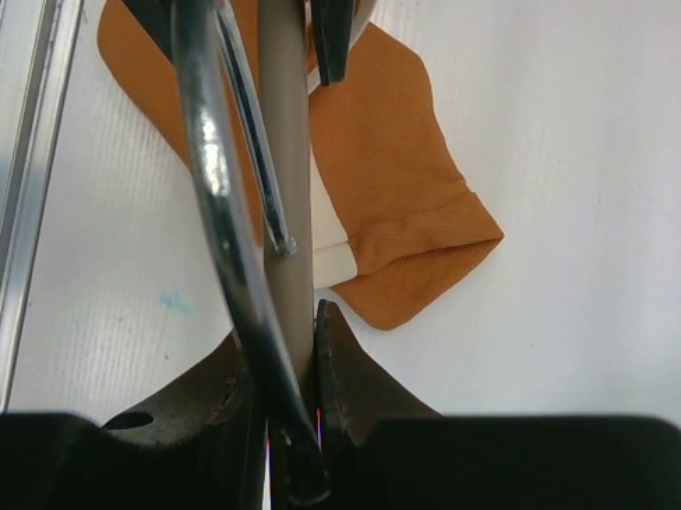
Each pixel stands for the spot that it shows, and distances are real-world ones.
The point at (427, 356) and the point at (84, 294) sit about 8 inches from each other.
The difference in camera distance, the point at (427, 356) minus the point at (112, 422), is 10 inches.
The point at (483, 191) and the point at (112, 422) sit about 11 inches from each other.
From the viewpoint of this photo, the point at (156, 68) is 11 inches away.
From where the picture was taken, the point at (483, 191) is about 13 inches away.
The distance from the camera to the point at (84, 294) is 12 inches.
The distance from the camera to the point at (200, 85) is 3 inches.
